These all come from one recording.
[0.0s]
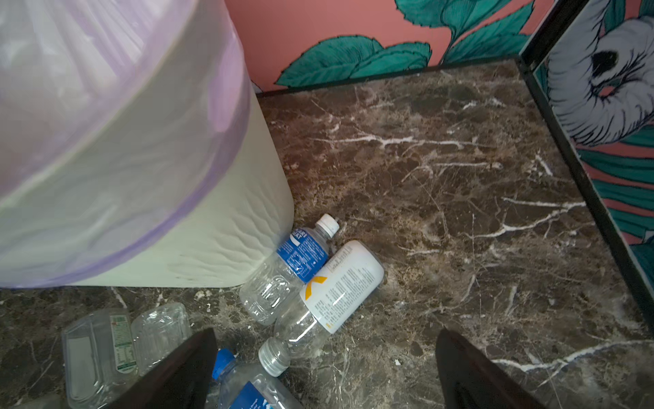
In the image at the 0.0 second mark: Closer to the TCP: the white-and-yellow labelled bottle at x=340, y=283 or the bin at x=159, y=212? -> The bin
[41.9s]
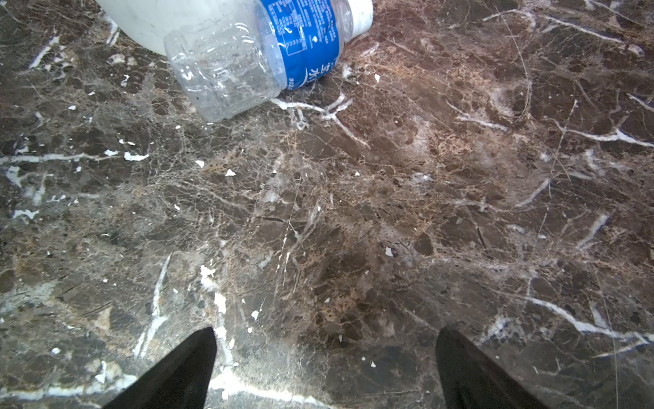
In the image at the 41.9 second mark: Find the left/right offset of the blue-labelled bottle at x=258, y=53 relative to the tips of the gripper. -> Left by 45 millimeters
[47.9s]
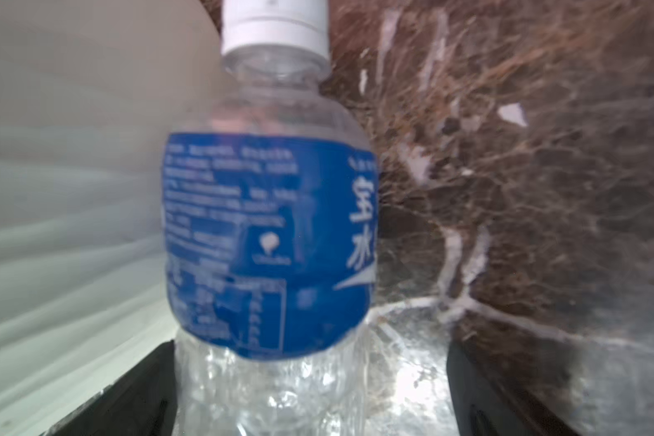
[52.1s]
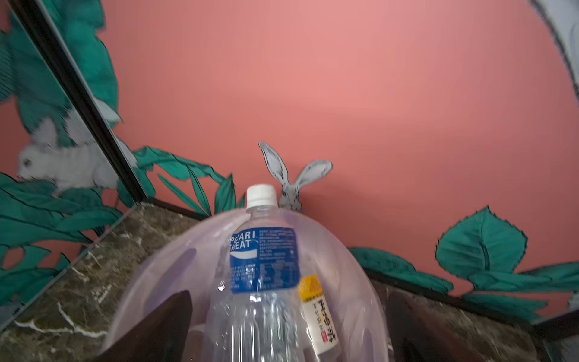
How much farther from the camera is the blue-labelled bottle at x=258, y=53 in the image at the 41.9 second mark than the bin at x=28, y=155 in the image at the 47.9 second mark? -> 101 millimeters
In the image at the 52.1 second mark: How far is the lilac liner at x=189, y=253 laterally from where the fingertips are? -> Left by 120 millimeters
